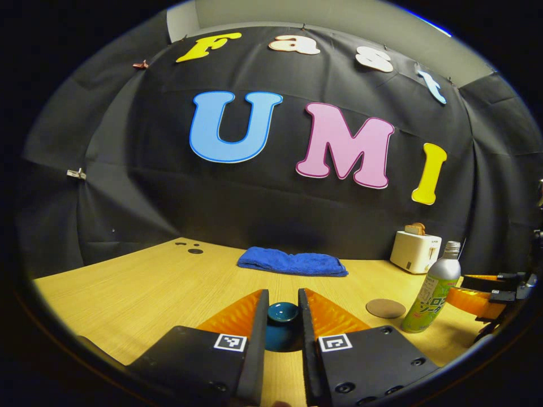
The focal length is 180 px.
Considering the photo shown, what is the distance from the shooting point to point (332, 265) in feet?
1.78

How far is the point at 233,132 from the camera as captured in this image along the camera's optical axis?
0.61 metres

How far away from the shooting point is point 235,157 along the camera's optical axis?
2.053 ft

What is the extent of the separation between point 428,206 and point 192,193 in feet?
3.39

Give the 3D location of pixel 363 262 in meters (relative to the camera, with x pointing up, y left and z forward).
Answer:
(-0.283, -0.385, 0.670)

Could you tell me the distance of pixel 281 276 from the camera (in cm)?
48.5

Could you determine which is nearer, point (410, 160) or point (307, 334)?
point (307, 334)

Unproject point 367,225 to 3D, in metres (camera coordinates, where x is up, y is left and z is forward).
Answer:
(-0.100, -0.387, 0.667)

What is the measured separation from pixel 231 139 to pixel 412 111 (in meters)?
0.85

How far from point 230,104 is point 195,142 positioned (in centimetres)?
21.2

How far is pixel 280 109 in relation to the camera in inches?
23.96

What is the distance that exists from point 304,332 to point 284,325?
0.03 meters

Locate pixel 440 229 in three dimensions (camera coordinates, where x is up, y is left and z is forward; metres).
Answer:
(-0.142, -0.841, 0.608)

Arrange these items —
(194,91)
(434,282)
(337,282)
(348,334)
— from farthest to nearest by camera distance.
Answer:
1. (194,91)
2. (337,282)
3. (434,282)
4. (348,334)

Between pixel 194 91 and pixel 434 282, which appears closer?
pixel 434 282

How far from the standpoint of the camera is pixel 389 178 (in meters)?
0.64

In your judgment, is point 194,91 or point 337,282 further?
point 194,91

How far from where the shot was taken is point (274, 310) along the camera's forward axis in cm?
10.9

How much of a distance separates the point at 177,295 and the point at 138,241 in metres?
0.54

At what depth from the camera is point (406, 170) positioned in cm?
62.0

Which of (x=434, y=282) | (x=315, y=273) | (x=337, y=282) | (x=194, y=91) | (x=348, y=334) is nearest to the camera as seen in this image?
(x=348, y=334)

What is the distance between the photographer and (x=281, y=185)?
0.65 meters

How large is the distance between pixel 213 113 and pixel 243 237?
0.55 meters
